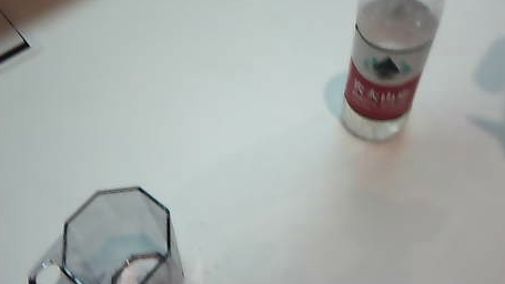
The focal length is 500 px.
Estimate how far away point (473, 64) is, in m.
0.552
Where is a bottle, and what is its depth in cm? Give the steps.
Position in the image: (401, 3)
Endpoints: (359, 7), (435, 30)
Span in the image = √((435 − 359)² + (30 − 7)²) = 79 px
Real span ≈ 6.0 cm
Depth = focal length × real span / span in the image = 500 × 6.0 / 79 = 38.0 cm
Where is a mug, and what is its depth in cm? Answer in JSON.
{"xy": [114, 259], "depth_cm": 44.8}
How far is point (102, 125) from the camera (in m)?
0.554
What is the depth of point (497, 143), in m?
0.491
